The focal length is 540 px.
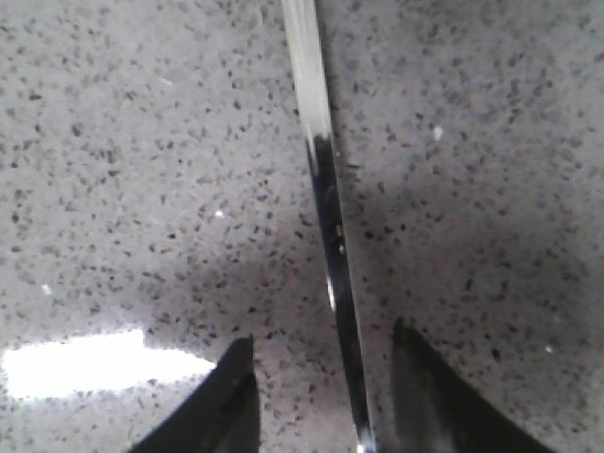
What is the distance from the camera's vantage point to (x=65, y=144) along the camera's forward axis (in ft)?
0.486

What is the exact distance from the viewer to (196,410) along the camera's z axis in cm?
8.4

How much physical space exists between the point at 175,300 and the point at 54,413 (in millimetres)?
46

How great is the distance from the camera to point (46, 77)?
0.483 feet

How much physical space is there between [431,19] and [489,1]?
0.052ft

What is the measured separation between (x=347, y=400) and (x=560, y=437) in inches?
2.38

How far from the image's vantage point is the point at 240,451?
8.8 cm

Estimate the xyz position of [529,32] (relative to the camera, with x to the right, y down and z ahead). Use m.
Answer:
(0.061, -0.052, 0.145)

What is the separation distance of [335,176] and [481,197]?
0.041 m

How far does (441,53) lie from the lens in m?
0.145

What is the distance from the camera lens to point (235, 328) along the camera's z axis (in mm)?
151

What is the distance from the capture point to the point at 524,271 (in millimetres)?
148

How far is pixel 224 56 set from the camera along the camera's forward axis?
0.146 metres

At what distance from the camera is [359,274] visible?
0.149 metres

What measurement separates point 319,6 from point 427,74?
3.4 cm

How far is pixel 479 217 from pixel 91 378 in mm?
115

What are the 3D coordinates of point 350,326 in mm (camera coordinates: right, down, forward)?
(13, 28, 150)

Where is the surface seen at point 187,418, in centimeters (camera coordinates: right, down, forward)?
(-1.7, 2.9, 8.2)
